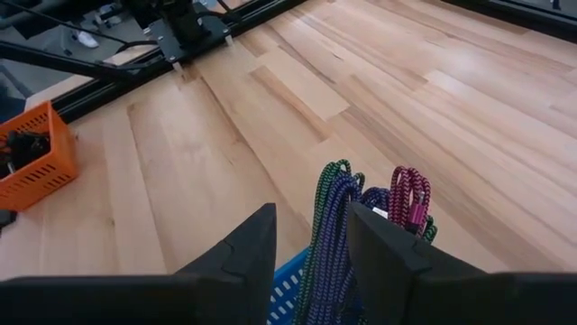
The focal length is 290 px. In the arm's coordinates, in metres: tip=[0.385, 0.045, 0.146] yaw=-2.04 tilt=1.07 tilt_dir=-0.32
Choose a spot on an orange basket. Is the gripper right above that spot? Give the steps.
Orange basket: at (45, 175)
Where the gripper would land: (342, 288)
Error right in the picture: about -0.367 m
Error up in the picture: about 0.174 m
Picture right, in the arm's axes = (cos(yaw), sin(yaw)) = (cos(-2.04), sin(-2.04)) = (-0.452, -0.892)
Picture up, in the arm's axes = (-sin(yaw), cos(yaw)) = (0.892, -0.452)
Move = error right * picture right + error up * picture up = -0.367 * (-0.452, -0.892) + 0.174 * (0.892, -0.452) = (0.321, 0.249) m
Goal = tip + move = (0.385, 0.045) + (0.321, 0.249) = (0.706, 0.294) m
Distance to move = sqrt(0.321^2 + 0.249^2) = 0.406 m
Lined up (within 0.02 m)? 0.406 >= 0.02, so no
